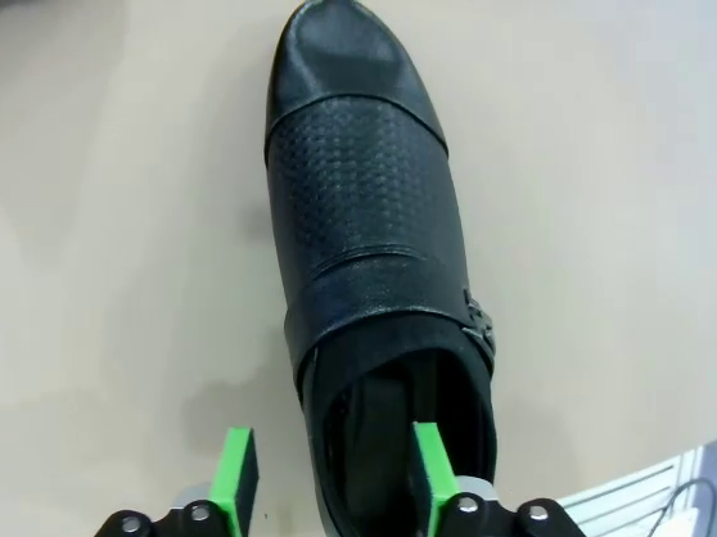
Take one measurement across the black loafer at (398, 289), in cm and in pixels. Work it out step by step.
Actual size ≈ 6.9 cm
Endpoints: (287, 311), (467, 276)
Size in the image = sqrt((467 - 287)^2 + (311 - 276)^2) = 183 px
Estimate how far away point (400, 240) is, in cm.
15.9
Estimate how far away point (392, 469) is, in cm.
14.5
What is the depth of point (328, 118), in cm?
17.1
